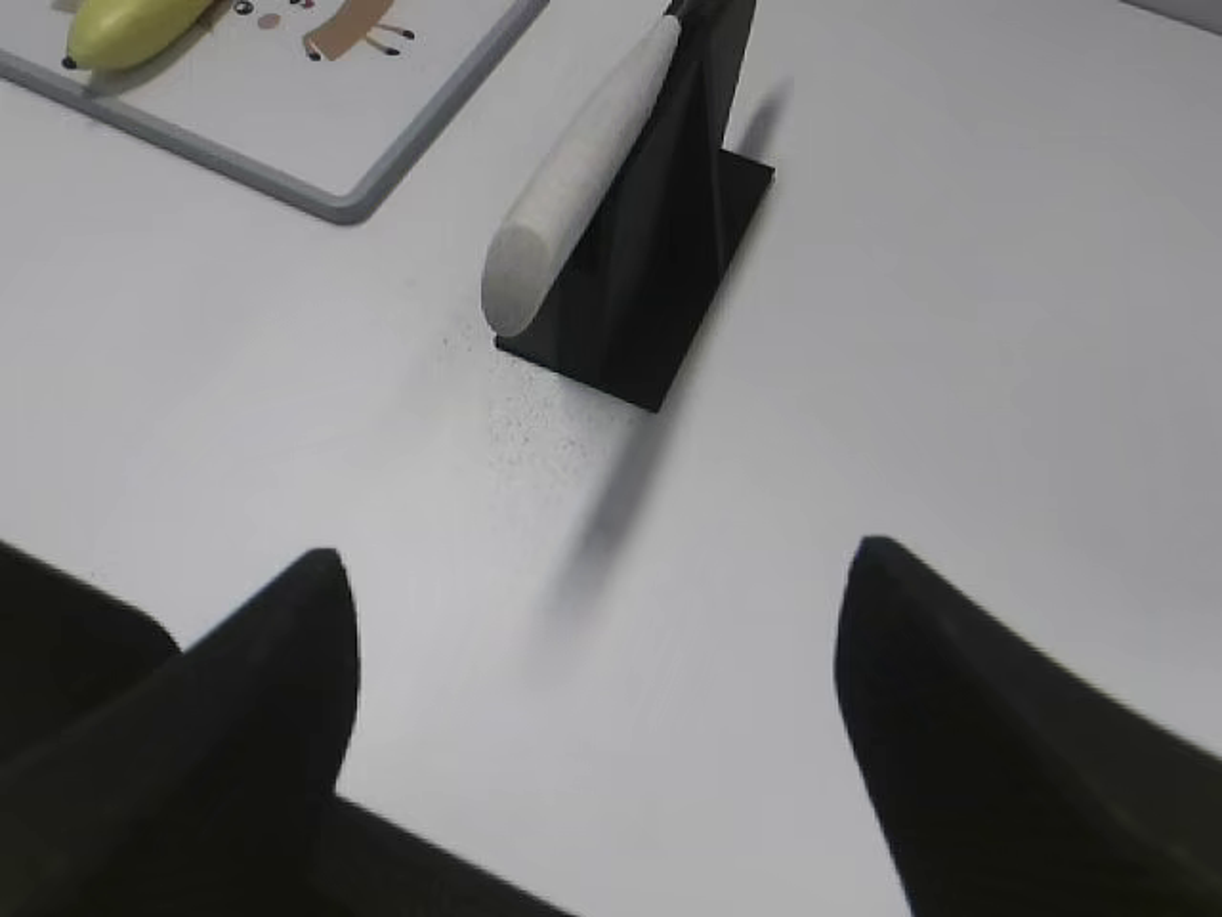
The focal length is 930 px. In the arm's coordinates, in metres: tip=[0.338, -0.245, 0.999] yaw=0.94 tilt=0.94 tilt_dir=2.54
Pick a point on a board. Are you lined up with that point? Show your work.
Board: at (291, 96)
Spot straight below the gripper: (621, 830)
Offset right in the image ≈ -0.155 m
Offset up in the image ≈ 0.336 m
Image right, in the arm's axes = (cos(yaw), sin(yaw)) = (cos(0.94), sin(0.94)) = (0.590, 0.808)
Image up, in the arm's axes = (-sin(yaw), cos(yaw)) = (-0.808, 0.590)
Move = offset right × image right + offset up × image up = -0.155 × (0.590, 0.808) + 0.336 × (-0.808, 0.590) = (-0.363, 0.073) m
Target = tip + move = (0.338, -0.245) + (-0.363, 0.073) = (-0.025, -0.172) m
Length of the move = √((-0.363)² + 0.073²) = 0.370 m
Lined up (within 0.02 m)? 0.370 ≥ 0.02, so no
